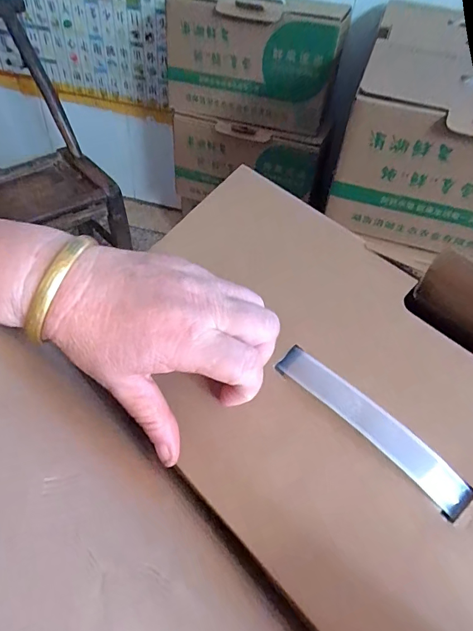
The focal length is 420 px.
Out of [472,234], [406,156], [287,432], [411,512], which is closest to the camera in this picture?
[411,512]

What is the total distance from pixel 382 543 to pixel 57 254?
0.695ft

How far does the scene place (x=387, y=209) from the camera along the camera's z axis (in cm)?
67.8

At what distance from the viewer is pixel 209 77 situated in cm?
93.2

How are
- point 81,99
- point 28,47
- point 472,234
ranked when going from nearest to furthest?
point 472,234 → point 28,47 → point 81,99

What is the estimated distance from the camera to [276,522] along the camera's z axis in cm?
21.4

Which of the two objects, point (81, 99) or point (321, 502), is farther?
point (81, 99)

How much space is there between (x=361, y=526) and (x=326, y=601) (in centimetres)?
3.7

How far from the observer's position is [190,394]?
0.247 metres

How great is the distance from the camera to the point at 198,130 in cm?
104.8

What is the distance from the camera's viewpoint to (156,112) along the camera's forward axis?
1.311 meters

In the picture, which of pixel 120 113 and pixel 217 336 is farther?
pixel 120 113

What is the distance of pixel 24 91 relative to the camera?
4.500 ft

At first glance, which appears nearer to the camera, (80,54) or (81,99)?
(80,54)

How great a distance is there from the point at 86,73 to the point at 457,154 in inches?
44.70

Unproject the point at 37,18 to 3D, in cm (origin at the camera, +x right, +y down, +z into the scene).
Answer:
(-53.0, -79.0, 112.0)

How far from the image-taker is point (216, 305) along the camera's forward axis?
0.720 feet

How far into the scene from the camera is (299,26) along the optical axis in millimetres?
845

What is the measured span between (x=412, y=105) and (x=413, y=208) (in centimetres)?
16.3

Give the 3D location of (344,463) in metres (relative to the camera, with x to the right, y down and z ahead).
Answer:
(0.057, 0.077, 0.221)

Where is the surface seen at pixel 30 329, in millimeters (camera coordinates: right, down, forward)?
(-103, 7, 208)

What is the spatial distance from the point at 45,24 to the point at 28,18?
4.2cm

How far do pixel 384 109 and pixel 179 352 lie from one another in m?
0.517
